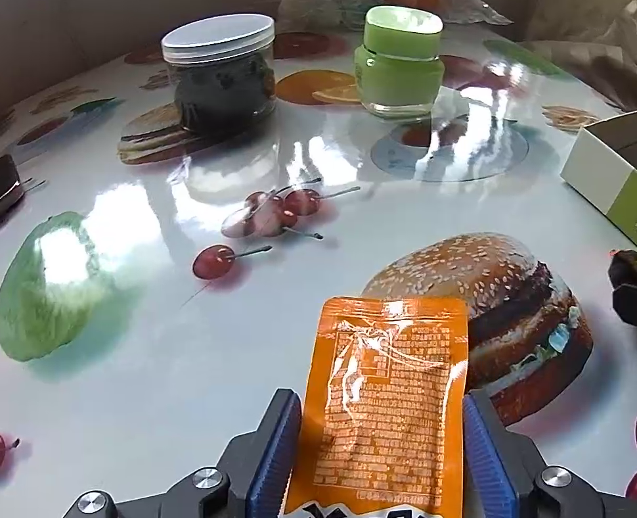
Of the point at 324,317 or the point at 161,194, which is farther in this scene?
the point at 161,194

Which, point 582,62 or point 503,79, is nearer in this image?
point 503,79

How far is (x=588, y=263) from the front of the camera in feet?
0.542

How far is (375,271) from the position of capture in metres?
0.164

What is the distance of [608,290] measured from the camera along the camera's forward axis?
0.154 m

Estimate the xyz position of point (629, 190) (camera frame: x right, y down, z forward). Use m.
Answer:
(0.160, -0.041, 0.164)

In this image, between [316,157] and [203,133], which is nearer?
[316,157]

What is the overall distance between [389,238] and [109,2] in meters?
0.431

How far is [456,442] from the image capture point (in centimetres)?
10.7

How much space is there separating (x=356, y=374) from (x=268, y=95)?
0.642 ft

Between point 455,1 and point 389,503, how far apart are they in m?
0.439

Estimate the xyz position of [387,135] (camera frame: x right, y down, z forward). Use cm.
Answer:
(3.9, -7.5, 23.2)

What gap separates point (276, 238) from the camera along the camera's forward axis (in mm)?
177

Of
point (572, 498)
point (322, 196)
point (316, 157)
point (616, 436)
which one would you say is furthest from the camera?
point (316, 157)

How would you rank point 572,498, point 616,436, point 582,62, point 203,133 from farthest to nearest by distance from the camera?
point 582,62 → point 203,133 → point 616,436 → point 572,498

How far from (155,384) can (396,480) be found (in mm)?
89

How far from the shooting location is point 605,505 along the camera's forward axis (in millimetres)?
56

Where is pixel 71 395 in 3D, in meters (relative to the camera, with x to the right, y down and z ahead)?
(-0.098, 0.049, 0.129)

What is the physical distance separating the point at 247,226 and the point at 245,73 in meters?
0.106

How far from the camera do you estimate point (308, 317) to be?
15.0 centimetres

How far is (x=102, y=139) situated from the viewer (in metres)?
0.248

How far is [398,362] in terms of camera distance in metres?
0.128

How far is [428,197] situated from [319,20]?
0.285 metres
